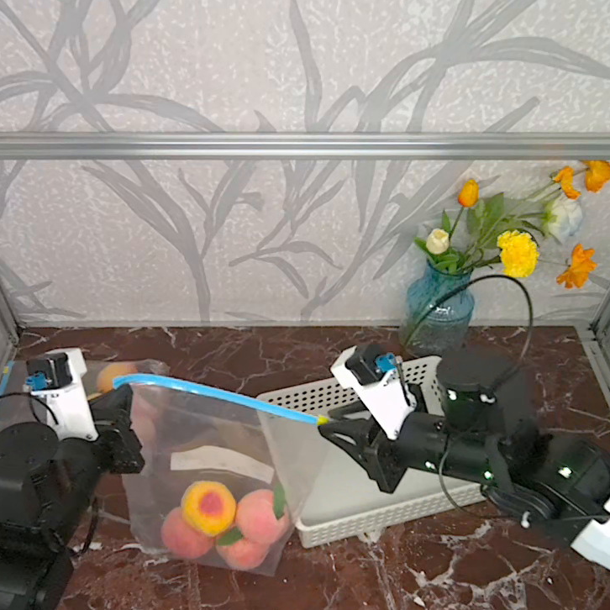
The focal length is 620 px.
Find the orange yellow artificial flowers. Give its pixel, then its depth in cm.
(506, 235), 94.6 cm
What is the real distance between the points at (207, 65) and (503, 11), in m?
0.414
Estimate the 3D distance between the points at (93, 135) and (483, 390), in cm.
75.7
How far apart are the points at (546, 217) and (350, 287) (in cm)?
36.7
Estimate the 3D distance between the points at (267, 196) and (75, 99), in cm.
33.1
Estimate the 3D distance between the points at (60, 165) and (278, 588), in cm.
75.1
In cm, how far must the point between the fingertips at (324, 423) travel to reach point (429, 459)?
14.1
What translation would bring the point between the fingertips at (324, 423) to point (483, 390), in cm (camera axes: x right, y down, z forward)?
11.5, -3.9, -18.4
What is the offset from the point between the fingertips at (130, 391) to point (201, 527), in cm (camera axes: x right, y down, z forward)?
6.6, 18.4, 11.7
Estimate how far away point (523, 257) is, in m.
0.944
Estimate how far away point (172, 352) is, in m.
1.200
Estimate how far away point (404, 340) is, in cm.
117.7
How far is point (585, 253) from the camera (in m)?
0.939
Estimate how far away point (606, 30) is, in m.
0.862
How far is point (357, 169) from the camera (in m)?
1.022
